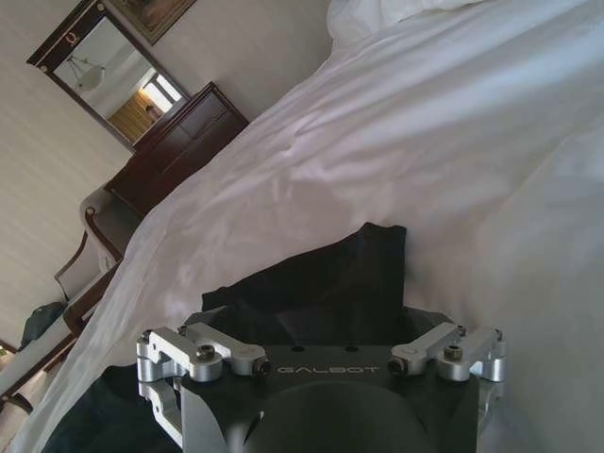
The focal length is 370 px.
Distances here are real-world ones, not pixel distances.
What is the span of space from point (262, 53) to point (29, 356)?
122.06 inches

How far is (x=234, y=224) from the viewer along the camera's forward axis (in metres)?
0.58

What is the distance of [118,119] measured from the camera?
3.04 metres

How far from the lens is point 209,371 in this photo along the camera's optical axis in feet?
0.41

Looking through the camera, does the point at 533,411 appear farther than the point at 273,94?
No

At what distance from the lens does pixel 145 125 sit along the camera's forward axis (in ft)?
10.17

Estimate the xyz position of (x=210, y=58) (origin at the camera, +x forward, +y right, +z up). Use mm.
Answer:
(3032, -721, 1408)

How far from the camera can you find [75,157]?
10.251 feet

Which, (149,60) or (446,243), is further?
(149,60)

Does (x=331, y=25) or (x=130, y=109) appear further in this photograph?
(x=130, y=109)

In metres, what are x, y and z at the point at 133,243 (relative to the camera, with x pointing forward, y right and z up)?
(1.270, -0.568, -0.047)

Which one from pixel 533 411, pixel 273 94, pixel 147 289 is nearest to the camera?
pixel 533 411

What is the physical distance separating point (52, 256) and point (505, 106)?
3939 millimetres

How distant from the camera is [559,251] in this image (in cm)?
18.0

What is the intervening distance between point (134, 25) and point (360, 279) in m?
3.31

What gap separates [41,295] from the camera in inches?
137.27

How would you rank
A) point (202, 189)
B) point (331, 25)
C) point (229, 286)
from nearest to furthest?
point (229, 286), point (202, 189), point (331, 25)

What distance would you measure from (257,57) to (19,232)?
2605 mm

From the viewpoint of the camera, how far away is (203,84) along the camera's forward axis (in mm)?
3093

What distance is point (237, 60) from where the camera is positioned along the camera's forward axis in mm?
3070

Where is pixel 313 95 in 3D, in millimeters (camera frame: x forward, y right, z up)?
(854, 36, 310)

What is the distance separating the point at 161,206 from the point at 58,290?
9.321 ft

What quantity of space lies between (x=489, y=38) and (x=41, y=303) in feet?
13.77
